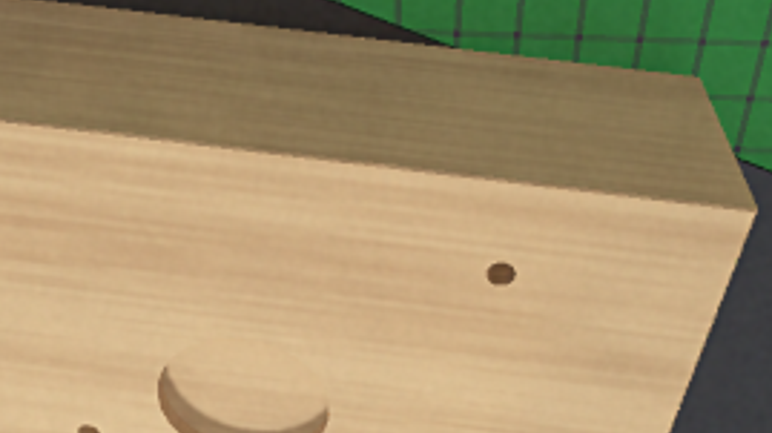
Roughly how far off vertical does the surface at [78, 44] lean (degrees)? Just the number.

0

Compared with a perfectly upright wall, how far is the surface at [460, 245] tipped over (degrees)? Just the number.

90

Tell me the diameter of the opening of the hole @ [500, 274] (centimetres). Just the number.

0.6

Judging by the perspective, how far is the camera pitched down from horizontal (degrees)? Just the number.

55

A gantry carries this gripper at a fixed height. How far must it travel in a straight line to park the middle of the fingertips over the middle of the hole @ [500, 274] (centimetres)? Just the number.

3.5

